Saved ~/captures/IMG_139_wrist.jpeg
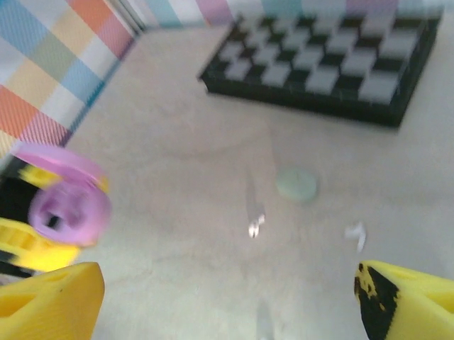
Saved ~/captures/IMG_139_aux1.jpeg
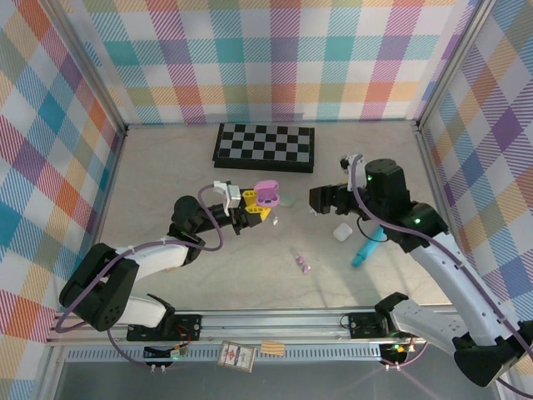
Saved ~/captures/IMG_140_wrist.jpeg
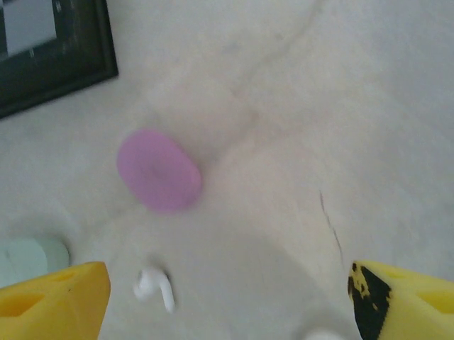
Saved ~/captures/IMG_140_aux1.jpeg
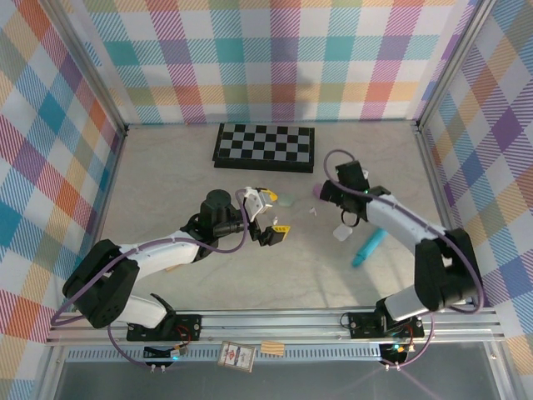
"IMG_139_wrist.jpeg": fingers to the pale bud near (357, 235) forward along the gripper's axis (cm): 20.4
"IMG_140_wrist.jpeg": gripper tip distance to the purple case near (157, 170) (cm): 9.9
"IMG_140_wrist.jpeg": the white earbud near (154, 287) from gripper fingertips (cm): 10.7
